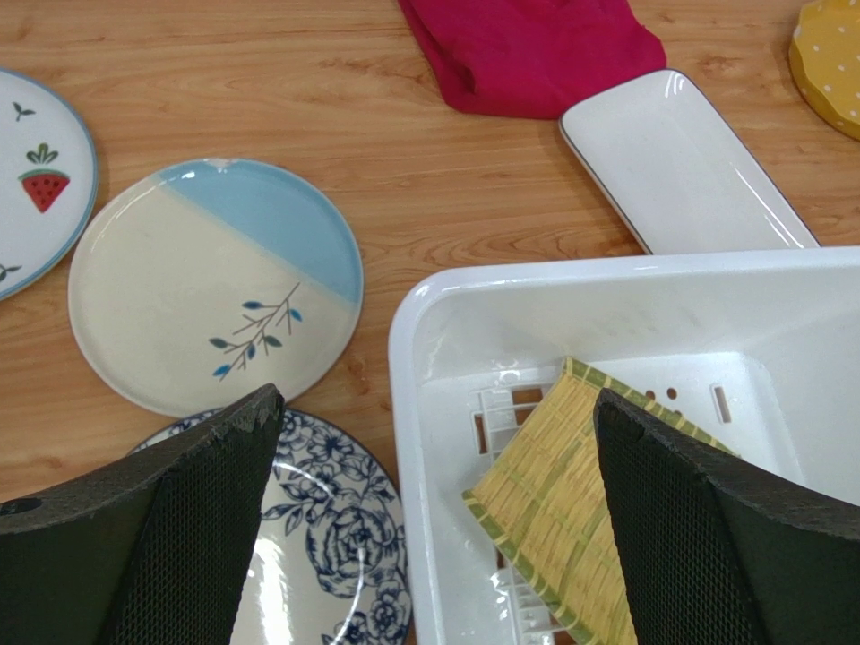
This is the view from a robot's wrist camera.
**Does the right side of the frame lie nearer to the cream-and-blue sprig plate seen at (x=207, y=289) than the left side does?**
No

**Which side of centre, right or left, is the only one the cream-and-blue sprig plate seen at (x=207, y=289) is absent from?**
Right

